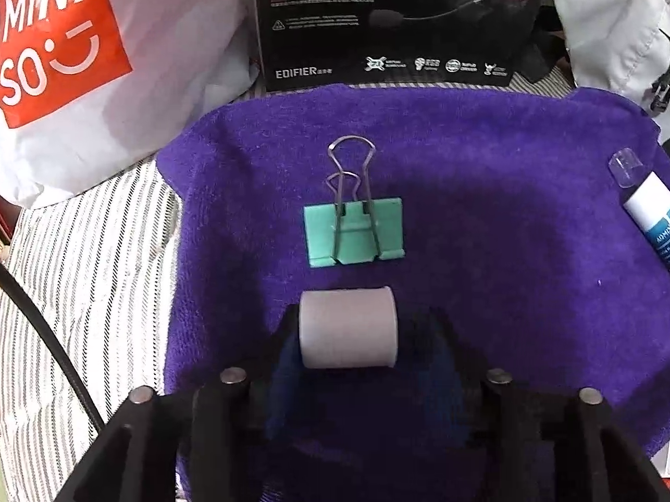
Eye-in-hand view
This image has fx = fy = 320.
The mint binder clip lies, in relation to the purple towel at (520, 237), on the left side of it in the image.
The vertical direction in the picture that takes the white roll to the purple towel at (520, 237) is up.
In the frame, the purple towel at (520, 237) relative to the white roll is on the right.
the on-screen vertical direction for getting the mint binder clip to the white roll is down
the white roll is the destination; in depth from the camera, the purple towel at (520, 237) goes closer
